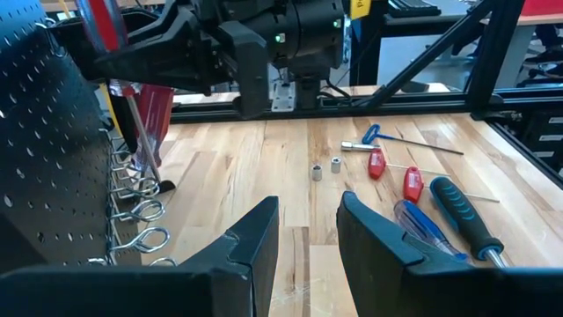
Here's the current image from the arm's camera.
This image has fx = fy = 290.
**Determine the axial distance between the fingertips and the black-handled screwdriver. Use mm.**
210

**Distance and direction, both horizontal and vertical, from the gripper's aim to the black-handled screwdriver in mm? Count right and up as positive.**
(204, -120)

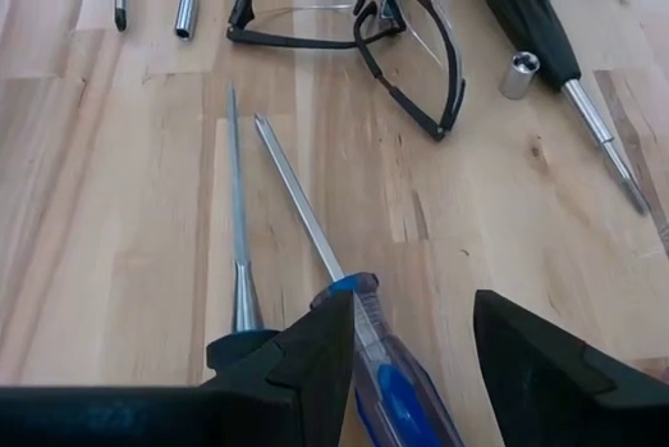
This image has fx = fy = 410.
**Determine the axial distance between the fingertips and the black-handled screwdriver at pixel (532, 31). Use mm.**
163

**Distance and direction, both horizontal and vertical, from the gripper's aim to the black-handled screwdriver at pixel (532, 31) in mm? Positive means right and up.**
(78, 81)

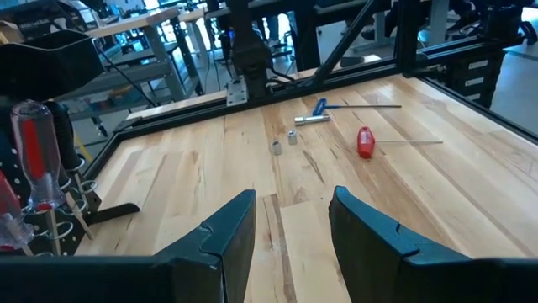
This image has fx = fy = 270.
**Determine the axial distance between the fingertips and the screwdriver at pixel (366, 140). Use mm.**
321

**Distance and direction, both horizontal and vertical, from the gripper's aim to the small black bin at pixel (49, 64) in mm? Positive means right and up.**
(-218, 48)

